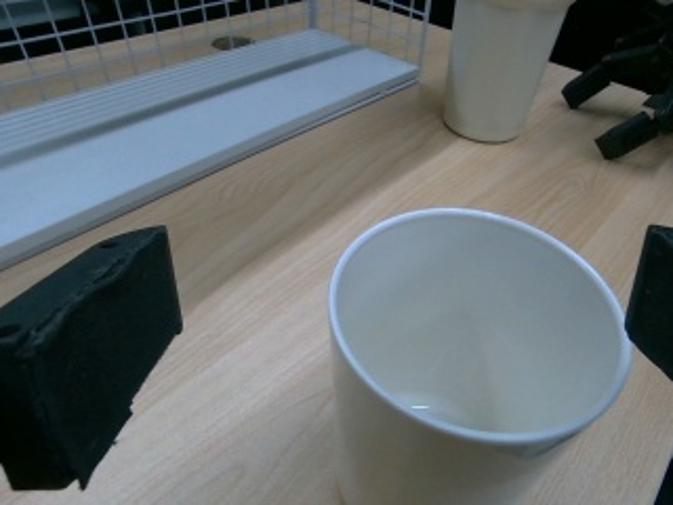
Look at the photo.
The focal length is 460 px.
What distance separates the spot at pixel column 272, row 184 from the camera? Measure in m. 0.326
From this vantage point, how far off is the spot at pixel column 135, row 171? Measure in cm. 31.6
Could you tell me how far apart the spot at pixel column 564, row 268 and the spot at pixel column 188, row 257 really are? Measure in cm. 20.5
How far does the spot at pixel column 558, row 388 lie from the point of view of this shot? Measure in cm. 13.8
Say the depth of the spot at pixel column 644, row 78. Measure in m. 0.376
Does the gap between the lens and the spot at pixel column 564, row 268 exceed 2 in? yes
